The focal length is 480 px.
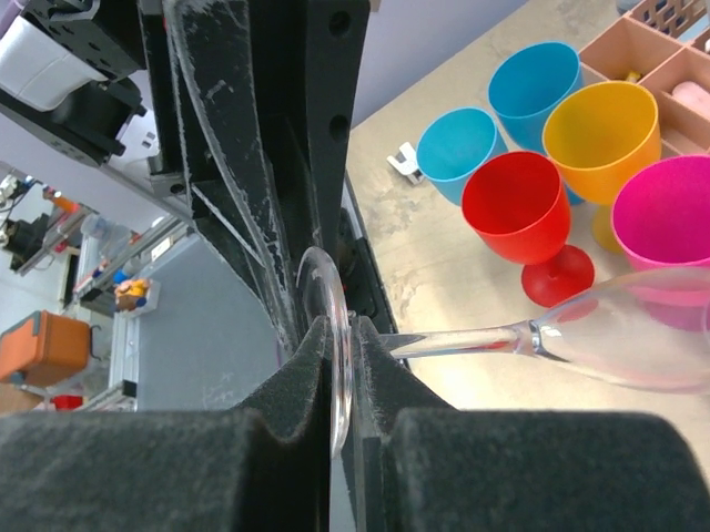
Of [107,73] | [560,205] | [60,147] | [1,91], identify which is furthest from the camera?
[60,147]

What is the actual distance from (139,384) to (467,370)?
2.013 feet

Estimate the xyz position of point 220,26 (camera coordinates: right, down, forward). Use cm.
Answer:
(-3.8, -6.8, 13.6)

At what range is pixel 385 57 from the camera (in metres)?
0.767

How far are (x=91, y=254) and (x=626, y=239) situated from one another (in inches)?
51.83

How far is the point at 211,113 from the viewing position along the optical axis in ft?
0.482

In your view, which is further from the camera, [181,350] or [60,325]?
[60,325]

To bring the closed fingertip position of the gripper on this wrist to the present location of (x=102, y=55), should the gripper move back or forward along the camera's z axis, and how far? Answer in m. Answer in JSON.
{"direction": "forward", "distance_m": 0.114}

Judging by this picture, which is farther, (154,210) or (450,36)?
(154,210)

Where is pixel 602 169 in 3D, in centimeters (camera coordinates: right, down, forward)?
(18.6, -7.3, 36.4)

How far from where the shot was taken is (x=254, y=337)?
736 millimetres

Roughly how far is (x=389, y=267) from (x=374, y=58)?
34.8cm

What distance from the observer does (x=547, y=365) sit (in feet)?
1.603

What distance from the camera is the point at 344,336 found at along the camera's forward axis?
122 millimetres

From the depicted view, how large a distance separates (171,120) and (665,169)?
0.331m

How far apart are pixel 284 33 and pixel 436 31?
67.7cm

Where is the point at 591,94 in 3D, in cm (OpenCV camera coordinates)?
(19.6, -14.2, 40.2)

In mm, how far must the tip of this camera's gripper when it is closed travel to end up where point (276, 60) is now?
89

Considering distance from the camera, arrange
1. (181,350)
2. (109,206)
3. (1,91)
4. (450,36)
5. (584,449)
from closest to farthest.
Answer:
(584,449)
(1,91)
(450,36)
(181,350)
(109,206)

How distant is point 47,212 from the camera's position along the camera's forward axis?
1554mm

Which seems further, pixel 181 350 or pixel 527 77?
pixel 181 350

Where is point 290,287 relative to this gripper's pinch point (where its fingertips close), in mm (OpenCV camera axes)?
(-19, -10, 19)

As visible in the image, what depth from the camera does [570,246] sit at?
0.523m

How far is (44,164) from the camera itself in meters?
0.954

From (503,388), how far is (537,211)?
0.613 ft

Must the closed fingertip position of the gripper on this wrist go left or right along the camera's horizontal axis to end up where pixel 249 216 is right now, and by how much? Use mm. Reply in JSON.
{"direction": "left", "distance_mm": 32}

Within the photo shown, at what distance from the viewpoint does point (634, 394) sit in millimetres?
435
